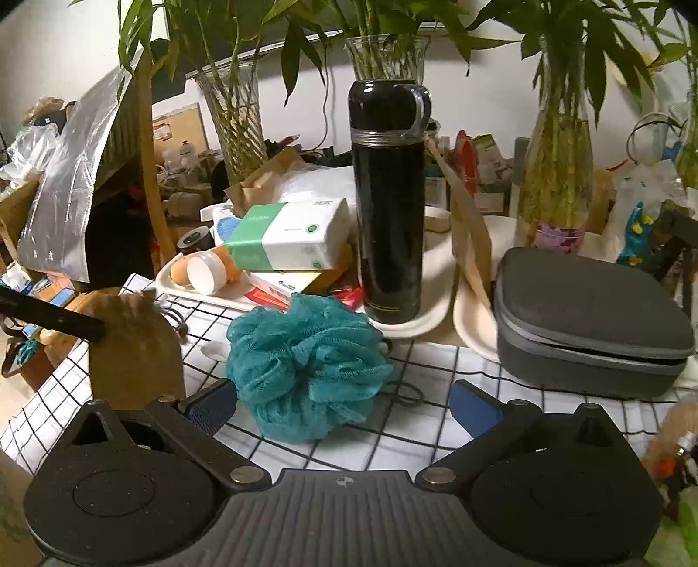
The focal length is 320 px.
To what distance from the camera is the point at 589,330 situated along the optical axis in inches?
7.92

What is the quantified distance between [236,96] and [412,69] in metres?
0.27

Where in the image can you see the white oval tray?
(419, 323)

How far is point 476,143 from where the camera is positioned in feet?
1.99

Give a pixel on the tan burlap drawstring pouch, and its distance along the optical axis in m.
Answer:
(131, 349), 0.222 m

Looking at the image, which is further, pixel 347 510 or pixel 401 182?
pixel 401 182

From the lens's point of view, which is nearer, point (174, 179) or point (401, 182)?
point (401, 182)

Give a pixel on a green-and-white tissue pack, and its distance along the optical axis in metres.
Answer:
[288,236], 0.343 metres

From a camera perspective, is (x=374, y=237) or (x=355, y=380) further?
(x=374, y=237)

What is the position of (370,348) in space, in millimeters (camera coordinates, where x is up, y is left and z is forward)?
(-30, -17, 216)

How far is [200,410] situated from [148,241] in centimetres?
72.0

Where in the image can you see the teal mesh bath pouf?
[305,367]

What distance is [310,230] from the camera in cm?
34.0

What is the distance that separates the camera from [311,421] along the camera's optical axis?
214 mm

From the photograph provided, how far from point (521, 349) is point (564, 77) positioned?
321mm

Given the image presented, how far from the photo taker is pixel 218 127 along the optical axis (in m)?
0.45

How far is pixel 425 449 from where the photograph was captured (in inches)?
9.16

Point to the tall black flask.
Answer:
[388,196]

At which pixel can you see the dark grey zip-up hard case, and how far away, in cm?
[589, 323], 20.6 cm

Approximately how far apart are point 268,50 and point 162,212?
571mm

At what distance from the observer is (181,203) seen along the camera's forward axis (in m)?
0.83

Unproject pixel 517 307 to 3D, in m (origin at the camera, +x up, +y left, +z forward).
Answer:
(-0.004, -0.137, 0.236)

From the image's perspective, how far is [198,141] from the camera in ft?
3.57
